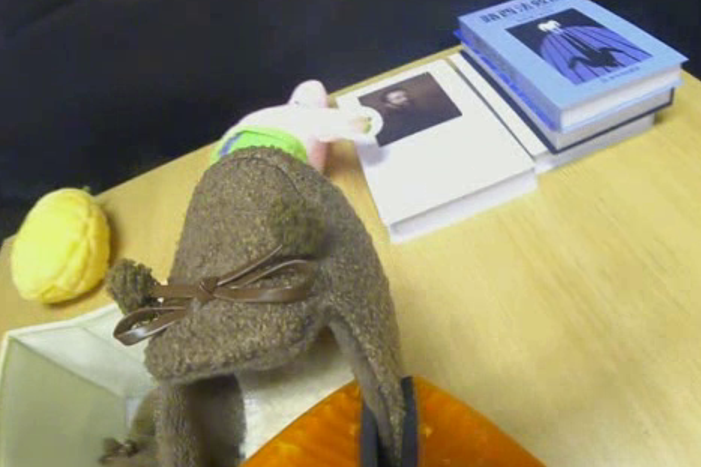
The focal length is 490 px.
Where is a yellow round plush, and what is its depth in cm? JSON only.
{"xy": [60, 250], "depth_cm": 48.8}
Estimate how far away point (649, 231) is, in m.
0.404
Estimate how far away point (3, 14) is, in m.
0.529
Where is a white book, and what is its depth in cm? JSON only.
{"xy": [448, 162], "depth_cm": 49.8}
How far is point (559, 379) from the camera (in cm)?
33.0
